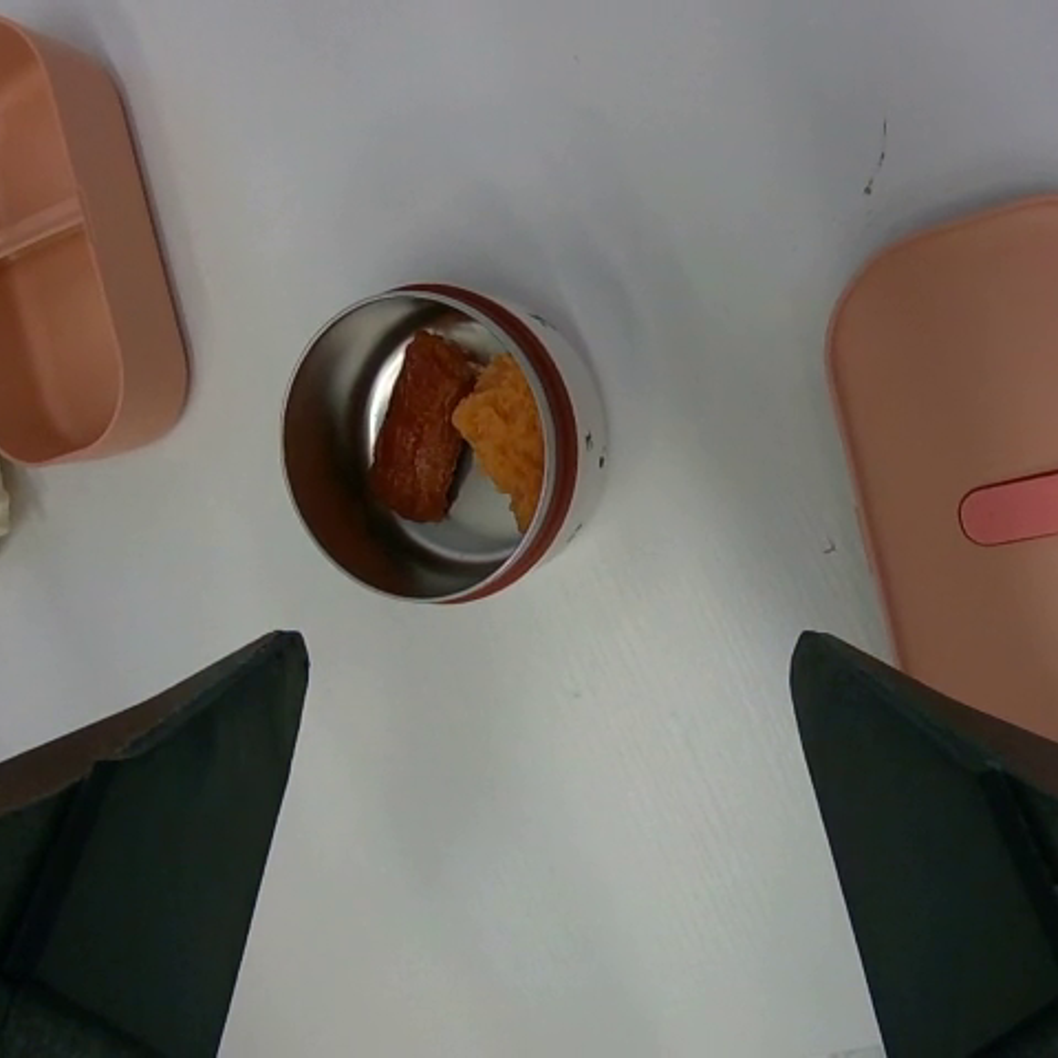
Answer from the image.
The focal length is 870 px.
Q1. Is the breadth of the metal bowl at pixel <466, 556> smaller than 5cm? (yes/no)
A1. no

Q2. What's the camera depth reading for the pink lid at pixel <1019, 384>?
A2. approximately 27.1cm

